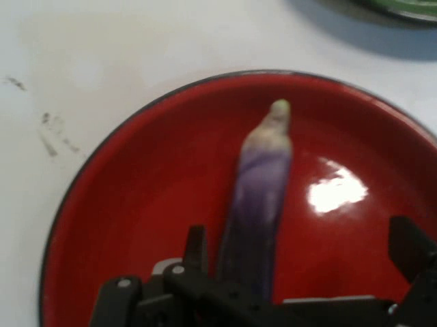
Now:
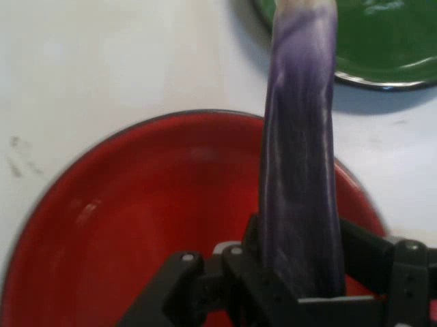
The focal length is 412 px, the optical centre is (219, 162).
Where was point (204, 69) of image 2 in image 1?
[249, 24]
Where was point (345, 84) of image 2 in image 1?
[421, 26]
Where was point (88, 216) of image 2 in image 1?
[132, 194]
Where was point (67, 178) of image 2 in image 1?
[106, 150]
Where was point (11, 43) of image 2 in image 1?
[36, 12]
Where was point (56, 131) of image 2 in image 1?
[90, 104]
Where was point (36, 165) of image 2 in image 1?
[71, 142]
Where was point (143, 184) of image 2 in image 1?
[190, 156]
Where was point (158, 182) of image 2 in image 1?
[207, 152]
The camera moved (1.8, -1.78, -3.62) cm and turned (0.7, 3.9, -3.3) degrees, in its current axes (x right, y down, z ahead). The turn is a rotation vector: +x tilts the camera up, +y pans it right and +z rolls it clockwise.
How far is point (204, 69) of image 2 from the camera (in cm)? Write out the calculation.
Match in image 1: (249, 24)
Lens distortion: small
With the camera's turn undone = (249, 24) rotated by (-0.7, -3.9, 3.3) degrees = (229, 31)
Disparity in y = 31 − 69 = -38 px
Pixels from centre = 31 − 162 = -131 px
Depth = (focal length × move down − pixels from centre × move ahead) ÷ disparity = (412 × (-1.78) − (-131) × (-3.62)) ÷ (-38) = (-733.36 − 474.22) ÷ (-38) = -1207.58 ÷ (-38) = 31.8 cm
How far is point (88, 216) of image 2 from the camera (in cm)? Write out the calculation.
Match in image 1: (132, 194)
Lens distortion: small
With the camera's turn undone = (132, 194) rotated by (-0.7, -3.9, 3.3) degrees = (100, 194)
Disparity in y = 194 − 216 = -22 px
Pixels from centre = 194 − 162 = 32 px
Depth = (focal length × move down − pixels from centre × move ahead) ÷ disparity = (412 × (-1.78) − 32 × (-3.62)) ÷ (-22) = (-733.36 − (-115.84)) ÷ (-22) = -617.52 ÷ (-22) = 28.1 cm
